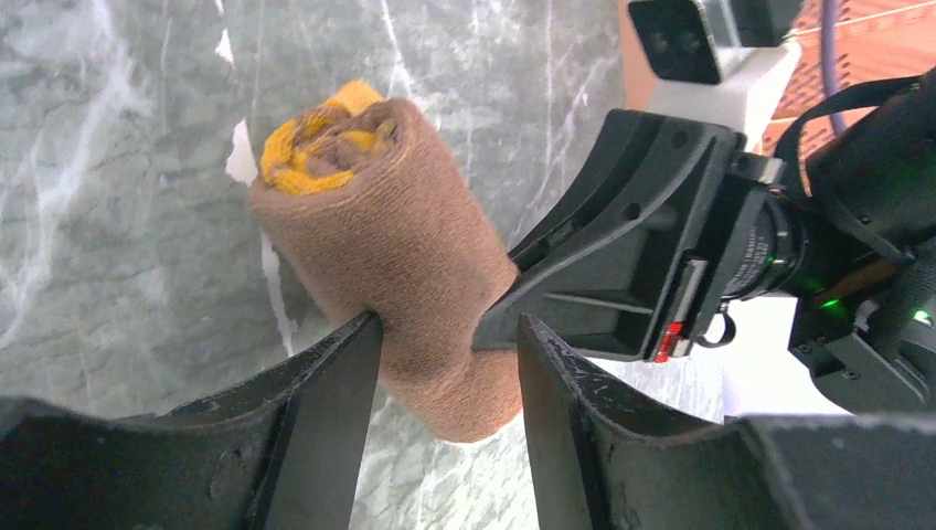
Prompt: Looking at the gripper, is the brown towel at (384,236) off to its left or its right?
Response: Left

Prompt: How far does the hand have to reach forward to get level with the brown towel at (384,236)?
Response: About 1.6 cm

